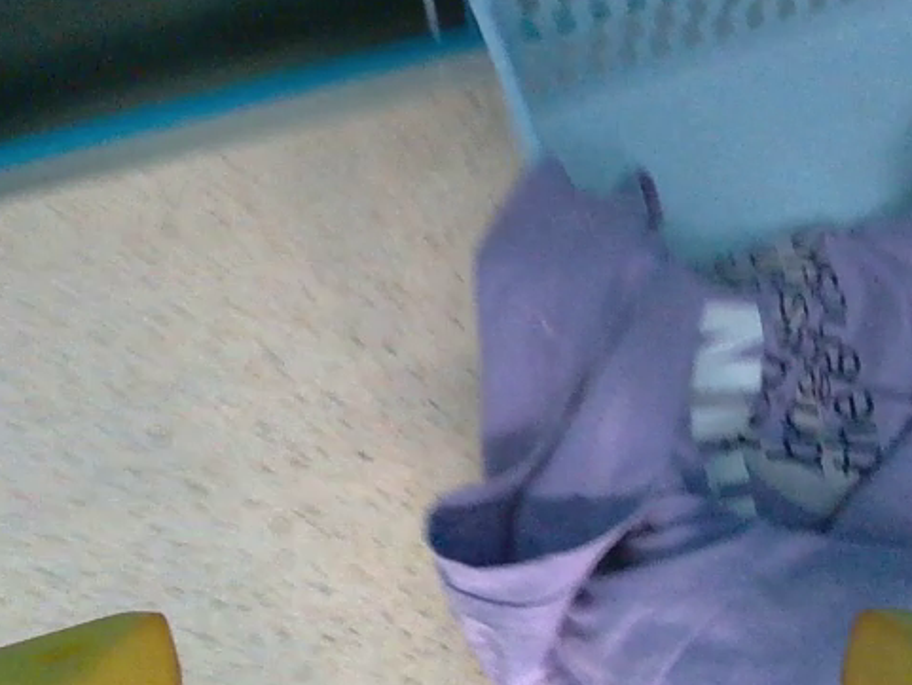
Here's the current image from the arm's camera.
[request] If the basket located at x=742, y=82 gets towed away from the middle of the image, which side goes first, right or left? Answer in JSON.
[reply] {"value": "right"}
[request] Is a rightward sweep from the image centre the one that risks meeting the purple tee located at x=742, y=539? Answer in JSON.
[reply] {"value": "yes"}
